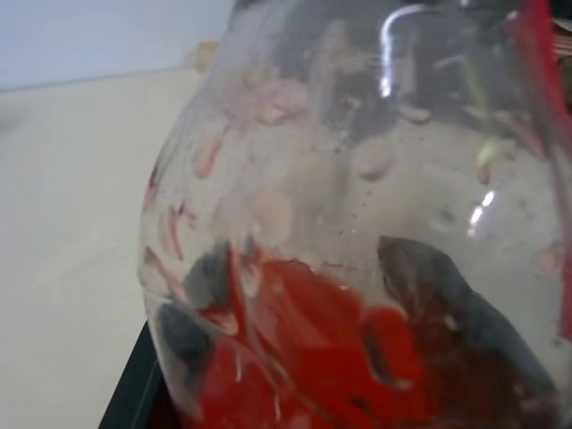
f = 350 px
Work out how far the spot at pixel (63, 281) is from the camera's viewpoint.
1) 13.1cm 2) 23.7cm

2)

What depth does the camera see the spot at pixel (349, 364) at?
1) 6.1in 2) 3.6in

2)

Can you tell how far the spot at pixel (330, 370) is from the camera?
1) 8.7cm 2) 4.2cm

1)

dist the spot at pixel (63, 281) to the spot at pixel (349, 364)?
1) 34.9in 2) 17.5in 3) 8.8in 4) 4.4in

3)

